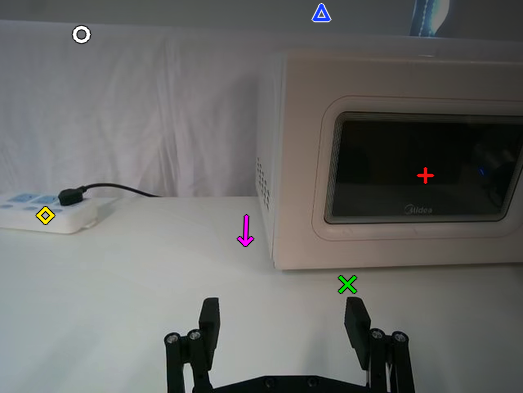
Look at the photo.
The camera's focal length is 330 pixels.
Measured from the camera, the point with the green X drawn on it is 37.6 cm away.
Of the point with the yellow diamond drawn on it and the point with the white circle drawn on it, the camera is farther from the point with the white circle drawn on it.
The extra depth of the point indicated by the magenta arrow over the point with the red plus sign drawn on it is 9.7 cm.
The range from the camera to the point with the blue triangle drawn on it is 81.6 cm.
